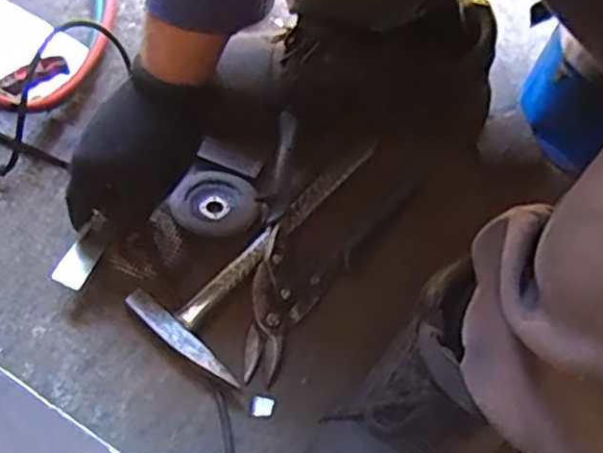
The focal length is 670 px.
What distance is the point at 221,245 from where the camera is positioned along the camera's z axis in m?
0.605

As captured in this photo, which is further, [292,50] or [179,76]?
[292,50]

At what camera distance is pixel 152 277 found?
0.589 m

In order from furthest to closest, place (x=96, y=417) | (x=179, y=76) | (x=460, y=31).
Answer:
(x=460, y=31)
(x=96, y=417)
(x=179, y=76)

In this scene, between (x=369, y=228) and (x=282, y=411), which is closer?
(x=282, y=411)

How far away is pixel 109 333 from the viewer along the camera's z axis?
0.566 m

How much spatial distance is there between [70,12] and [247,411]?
19.35 inches

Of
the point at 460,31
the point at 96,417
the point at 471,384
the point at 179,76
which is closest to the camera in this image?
the point at 471,384

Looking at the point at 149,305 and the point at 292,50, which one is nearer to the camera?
the point at 149,305

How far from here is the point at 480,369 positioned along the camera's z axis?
385 mm

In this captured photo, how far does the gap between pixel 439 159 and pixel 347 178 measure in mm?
84

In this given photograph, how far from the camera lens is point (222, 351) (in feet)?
1.895

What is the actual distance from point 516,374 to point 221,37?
0.878 feet

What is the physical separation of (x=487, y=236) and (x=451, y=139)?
0.255 metres

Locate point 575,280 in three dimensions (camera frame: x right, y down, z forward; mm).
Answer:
(101, 20, 278)

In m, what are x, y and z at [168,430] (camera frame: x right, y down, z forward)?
(-0.111, 0.168, 0.540)

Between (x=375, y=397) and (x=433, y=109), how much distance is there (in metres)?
0.265

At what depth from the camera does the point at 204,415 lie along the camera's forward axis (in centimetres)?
54.9

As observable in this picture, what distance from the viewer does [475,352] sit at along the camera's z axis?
39.2 cm

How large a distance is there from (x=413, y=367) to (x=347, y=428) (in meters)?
0.068

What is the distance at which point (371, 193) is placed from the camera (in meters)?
0.631

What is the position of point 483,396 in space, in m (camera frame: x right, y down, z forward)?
(0.093, 0.090, 0.380)

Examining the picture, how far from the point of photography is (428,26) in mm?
603
